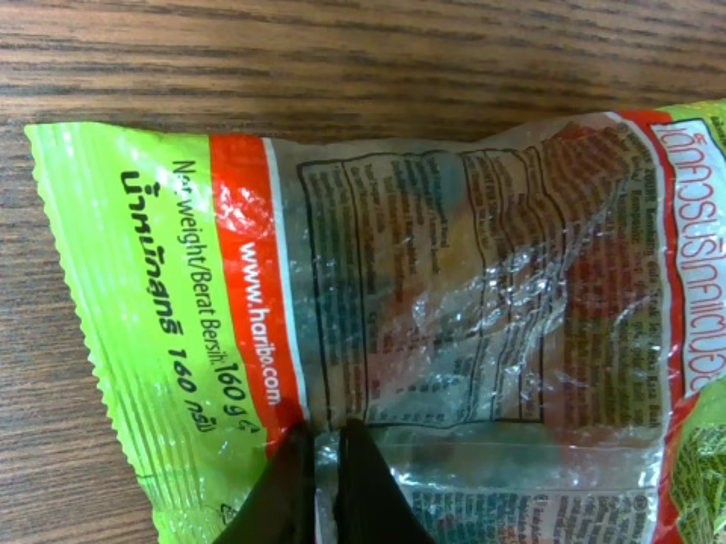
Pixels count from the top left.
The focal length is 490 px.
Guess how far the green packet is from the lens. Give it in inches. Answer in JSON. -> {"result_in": 3.3}
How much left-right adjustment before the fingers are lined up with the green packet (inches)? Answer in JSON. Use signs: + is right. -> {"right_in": 1.3}
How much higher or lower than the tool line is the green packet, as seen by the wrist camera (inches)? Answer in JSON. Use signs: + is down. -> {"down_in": -1.3}
